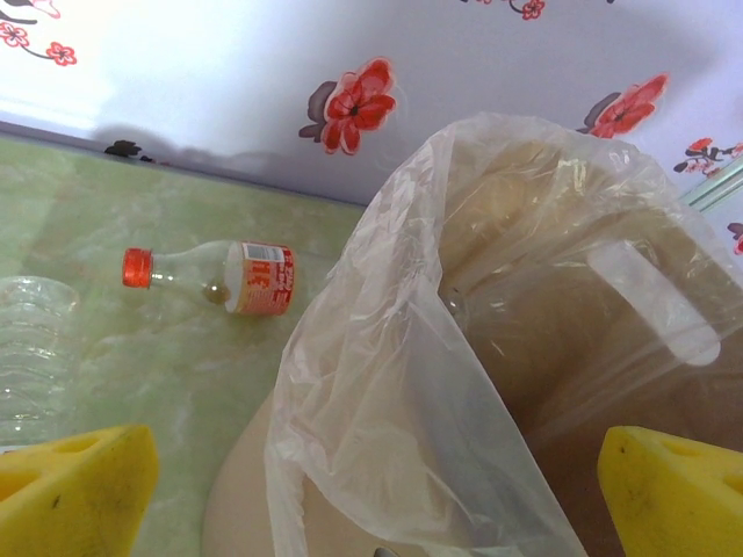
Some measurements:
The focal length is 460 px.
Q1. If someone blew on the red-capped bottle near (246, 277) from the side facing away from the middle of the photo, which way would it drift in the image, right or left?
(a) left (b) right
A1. b

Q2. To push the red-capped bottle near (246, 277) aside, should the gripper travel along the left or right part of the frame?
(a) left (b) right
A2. a

